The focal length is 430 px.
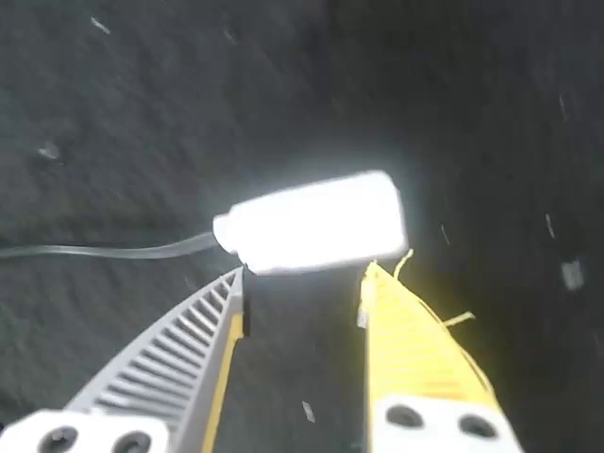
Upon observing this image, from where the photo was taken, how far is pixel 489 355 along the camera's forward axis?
0.507ft

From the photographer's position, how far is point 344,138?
0.502 feet

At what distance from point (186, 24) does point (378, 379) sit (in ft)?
0.436

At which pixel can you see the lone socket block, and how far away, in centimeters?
[316,222], 13.2 centimeters

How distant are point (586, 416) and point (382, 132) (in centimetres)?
12.6

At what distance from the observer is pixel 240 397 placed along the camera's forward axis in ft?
0.518

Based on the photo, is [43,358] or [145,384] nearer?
[145,384]

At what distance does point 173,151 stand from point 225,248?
41mm

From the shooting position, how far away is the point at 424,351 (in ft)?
0.308

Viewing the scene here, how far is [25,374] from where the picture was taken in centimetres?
16.0

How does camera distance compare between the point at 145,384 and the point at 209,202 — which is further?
the point at 209,202

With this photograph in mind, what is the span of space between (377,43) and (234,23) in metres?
0.051

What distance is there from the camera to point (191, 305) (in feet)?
0.353

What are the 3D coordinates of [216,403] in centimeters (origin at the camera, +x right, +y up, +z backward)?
(-1.7, -4.0, -9.5)

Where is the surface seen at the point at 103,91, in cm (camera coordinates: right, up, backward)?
(-6.7, 4.7, -15.5)

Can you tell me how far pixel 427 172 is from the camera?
0.501ft

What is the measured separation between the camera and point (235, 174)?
15.5 centimetres
